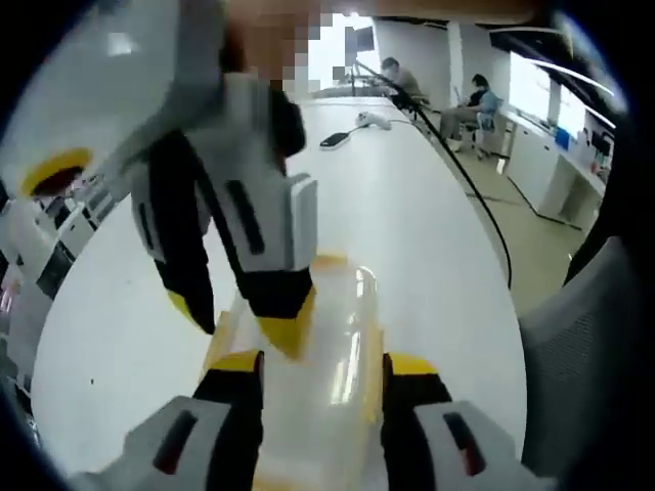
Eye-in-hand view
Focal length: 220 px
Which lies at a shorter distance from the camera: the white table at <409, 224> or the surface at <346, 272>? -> surface at <346, 272>
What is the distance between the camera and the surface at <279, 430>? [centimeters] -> 14.2
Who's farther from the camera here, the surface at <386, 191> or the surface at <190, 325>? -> surface at <386, 191>
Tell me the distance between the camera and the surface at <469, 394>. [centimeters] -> 13.9
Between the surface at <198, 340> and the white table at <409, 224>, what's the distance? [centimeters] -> 32.2
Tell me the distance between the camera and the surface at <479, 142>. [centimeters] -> 249.5
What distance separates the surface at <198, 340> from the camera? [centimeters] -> 20.7
